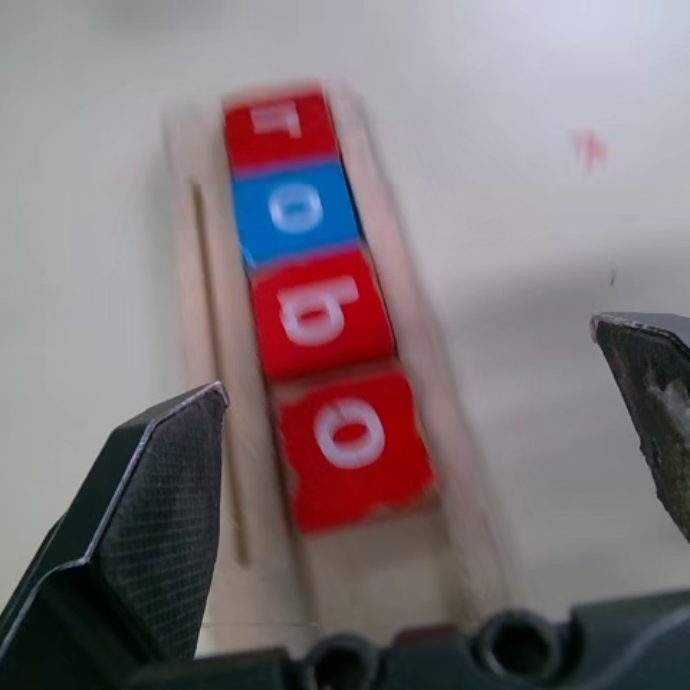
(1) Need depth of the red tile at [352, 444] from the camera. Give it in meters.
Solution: 0.118 m
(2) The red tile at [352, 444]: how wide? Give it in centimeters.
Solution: 2.8 cm
